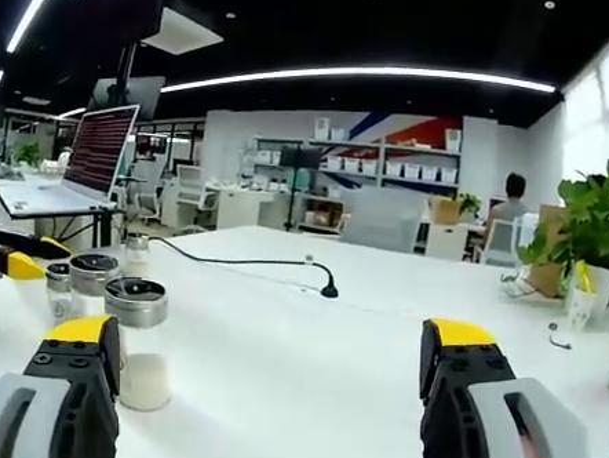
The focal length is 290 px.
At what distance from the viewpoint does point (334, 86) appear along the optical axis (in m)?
4.80

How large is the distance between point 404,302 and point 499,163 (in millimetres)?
4971

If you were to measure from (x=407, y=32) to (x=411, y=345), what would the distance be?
11.240ft

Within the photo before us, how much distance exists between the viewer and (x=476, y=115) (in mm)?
4535

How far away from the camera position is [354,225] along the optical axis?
1682 mm

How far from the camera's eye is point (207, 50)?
10.749 feet

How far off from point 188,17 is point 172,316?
3.25 meters

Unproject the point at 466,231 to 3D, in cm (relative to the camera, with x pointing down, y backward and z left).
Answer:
(6.8, -255.9, -160.3)

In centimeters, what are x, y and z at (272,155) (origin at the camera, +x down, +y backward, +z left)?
(-140.1, -537.9, 60.9)

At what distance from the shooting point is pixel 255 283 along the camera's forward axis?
614mm

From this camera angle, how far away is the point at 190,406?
0.756ft

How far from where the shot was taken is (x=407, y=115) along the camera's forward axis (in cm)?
483.9

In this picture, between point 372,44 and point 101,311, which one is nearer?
point 101,311

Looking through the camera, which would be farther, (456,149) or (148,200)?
(456,149)

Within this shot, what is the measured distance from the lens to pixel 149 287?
0.22 m

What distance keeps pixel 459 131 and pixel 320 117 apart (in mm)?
2674

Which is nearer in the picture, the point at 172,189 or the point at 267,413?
the point at 267,413

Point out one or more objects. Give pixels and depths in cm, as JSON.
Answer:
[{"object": "laptop", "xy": [83, 167], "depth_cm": 61.6}, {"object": "metal-lidded bottle", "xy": [139, 346], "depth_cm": 19.1}]
